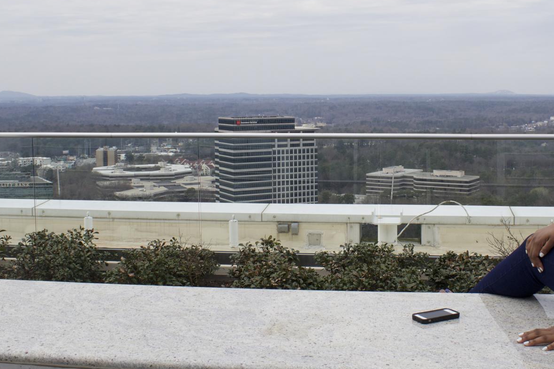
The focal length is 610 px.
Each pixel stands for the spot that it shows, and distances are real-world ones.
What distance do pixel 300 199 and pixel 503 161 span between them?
1627 millimetres

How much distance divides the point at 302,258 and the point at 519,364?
3.07 m

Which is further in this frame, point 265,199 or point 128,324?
point 265,199

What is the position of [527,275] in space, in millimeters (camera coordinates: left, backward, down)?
(-901, -2147, 329)

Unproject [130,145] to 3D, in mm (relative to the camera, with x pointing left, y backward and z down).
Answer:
(1191, -5051, -322)

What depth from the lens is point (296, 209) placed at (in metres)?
4.83

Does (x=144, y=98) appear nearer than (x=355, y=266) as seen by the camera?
No

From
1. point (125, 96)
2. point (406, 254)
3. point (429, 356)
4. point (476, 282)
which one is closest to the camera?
point (429, 356)

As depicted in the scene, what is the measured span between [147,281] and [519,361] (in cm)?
279

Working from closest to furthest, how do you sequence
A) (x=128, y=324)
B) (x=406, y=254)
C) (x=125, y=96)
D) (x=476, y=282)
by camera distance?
(x=128, y=324)
(x=476, y=282)
(x=406, y=254)
(x=125, y=96)

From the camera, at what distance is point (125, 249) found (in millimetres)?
4880

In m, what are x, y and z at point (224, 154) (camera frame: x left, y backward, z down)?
(0.42, -4.91, -0.25)

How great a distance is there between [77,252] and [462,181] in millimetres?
2928

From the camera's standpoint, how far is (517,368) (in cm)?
162

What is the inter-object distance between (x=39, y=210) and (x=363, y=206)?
266 centimetres

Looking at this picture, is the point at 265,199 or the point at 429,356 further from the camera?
the point at 265,199

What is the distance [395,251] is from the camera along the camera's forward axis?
453 centimetres

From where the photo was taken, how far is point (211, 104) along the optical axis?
22242mm

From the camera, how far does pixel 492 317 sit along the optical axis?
2.07 m

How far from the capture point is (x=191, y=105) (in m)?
19.4

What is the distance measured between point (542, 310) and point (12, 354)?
67.6 inches

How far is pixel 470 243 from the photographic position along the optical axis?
4568 millimetres

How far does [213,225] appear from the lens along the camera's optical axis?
193 inches
